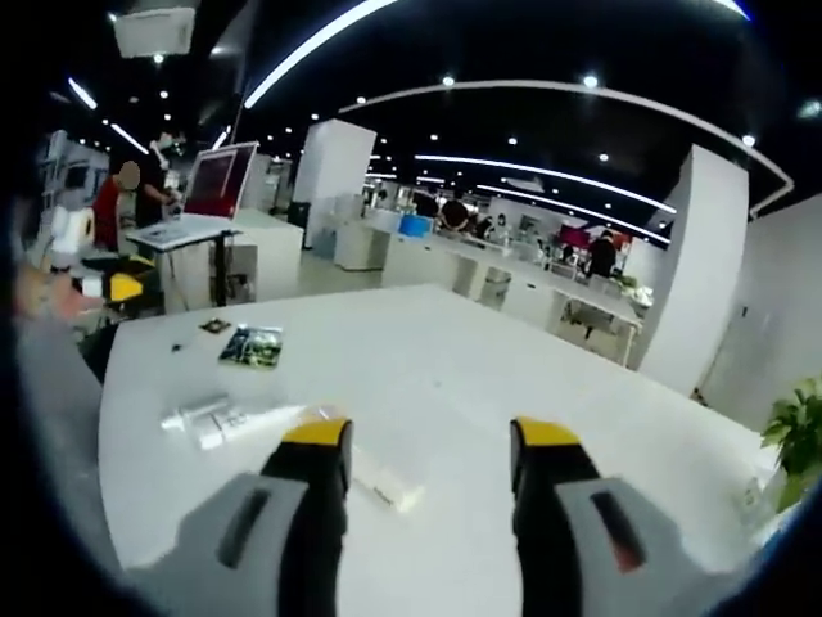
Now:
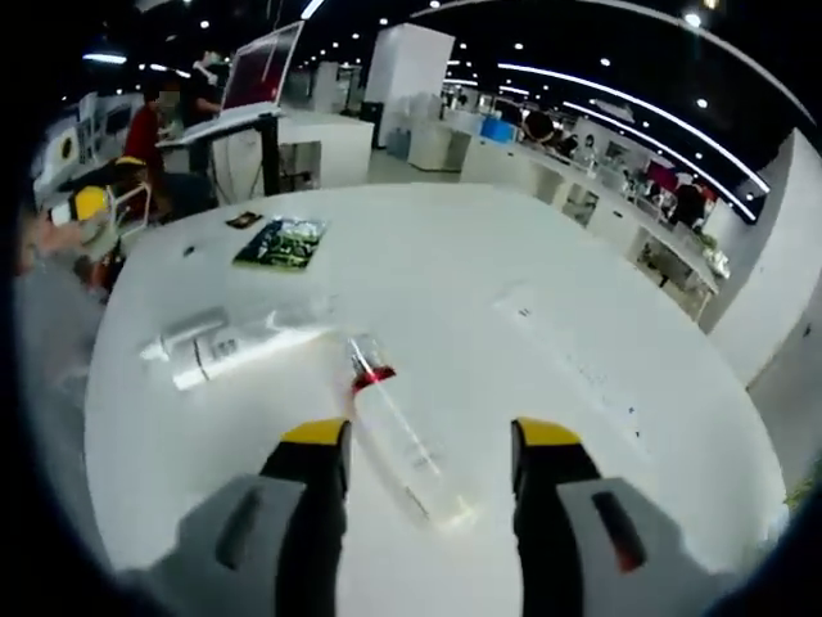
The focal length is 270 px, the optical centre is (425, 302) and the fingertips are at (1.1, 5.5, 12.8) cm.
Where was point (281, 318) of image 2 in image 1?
[269, 402]
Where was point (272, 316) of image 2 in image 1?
[263, 401]
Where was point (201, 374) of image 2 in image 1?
[221, 438]
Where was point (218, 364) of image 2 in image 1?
[235, 431]
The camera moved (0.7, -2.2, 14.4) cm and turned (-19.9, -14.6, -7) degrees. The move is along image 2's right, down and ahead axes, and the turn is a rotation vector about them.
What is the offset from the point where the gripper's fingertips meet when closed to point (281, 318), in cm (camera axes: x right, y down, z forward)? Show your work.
Match in image 1: (269, 402)
Lens distortion: too large to triangulate
Estimated depth ≈ 23.8 cm
Right of the camera ≈ -14.2 cm
Down from the camera ≈ 1.6 cm
From the fingertips = (right, down, depth) - fingertips = (-14.2, 1.6, 23.8) - (1.1, 5.5, 12.8) = (-15.3, -3.9, 11.0) cm
Between the fingers? no
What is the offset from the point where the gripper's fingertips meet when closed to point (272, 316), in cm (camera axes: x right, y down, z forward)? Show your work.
Match in image 1: (263, 401)
Lens distortion: too large to triangulate
Estimated depth ≈ 23.4 cm
Right of the camera ≈ -15.0 cm
Down from the camera ≈ 1.4 cm
From the fingertips = (right, down, depth) - fingertips = (-15.0, 1.4, 23.4) - (1.1, 5.5, 12.8) = (-16.1, -4.1, 10.6) cm
Between the fingers? no
